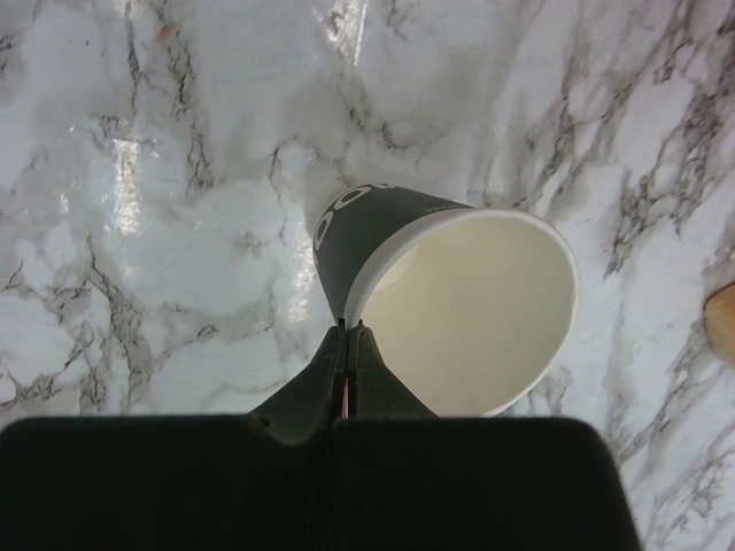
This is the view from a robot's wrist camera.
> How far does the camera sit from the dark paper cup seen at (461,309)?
Roughly 0.204 metres from the viewpoint.
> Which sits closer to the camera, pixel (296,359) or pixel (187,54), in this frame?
It's pixel (187,54).
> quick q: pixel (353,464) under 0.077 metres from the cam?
yes
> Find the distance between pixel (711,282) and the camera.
It's roughly 0.329 metres from the lens.
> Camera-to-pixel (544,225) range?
Somewhere near 0.147 metres.
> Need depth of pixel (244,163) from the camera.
About 0.231 metres from the camera.
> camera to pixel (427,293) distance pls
Looks like 0.222 metres.
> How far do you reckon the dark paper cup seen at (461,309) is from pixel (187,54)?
Looks like 0.172 metres.
